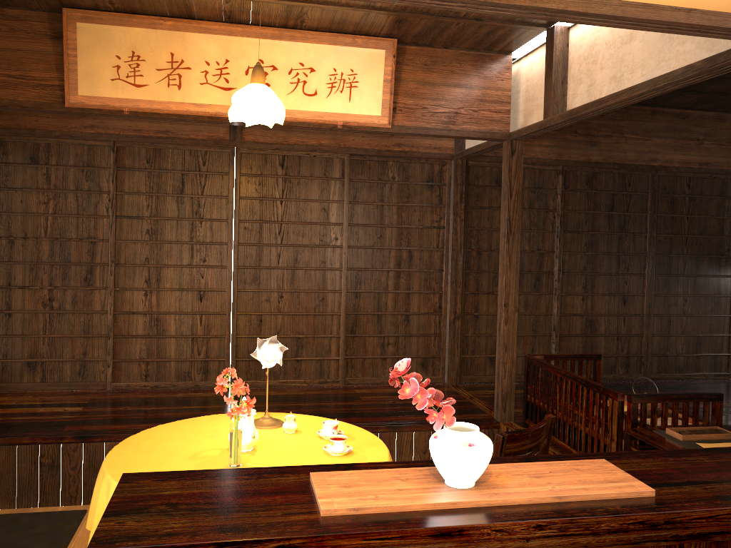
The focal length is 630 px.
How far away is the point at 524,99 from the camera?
446 cm

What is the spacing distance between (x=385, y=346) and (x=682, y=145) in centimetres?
342

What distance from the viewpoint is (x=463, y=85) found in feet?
14.4

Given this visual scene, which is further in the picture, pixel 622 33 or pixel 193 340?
pixel 193 340

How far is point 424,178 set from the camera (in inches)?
221

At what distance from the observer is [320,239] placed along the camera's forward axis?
5394 mm

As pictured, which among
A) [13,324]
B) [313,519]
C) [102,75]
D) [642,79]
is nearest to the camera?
[313,519]

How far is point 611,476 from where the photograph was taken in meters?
1.98

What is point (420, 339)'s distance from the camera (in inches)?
222

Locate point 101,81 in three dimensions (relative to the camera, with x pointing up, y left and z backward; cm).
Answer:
(106, 162, -387)

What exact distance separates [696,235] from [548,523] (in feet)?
17.2

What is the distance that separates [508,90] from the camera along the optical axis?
444cm

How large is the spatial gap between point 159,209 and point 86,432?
1.86 metres

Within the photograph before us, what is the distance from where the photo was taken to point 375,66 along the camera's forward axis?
4.16 m

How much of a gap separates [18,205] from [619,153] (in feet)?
17.1

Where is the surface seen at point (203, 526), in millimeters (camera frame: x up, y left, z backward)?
(-686, 410, -1604)

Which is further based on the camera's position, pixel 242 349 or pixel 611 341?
pixel 611 341

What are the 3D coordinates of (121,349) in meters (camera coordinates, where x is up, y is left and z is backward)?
(-0.76, 1.97, -5.10)

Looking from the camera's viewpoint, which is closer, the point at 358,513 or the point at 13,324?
the point at 358,513

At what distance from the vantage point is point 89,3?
3696 millimetres

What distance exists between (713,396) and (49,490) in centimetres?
391

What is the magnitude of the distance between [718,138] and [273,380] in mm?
4788

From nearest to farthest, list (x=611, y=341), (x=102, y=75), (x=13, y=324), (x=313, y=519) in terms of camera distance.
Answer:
(x=313, y=519)
(x=102, y=75)
(x=13, y=324)
(x=611, y=341)
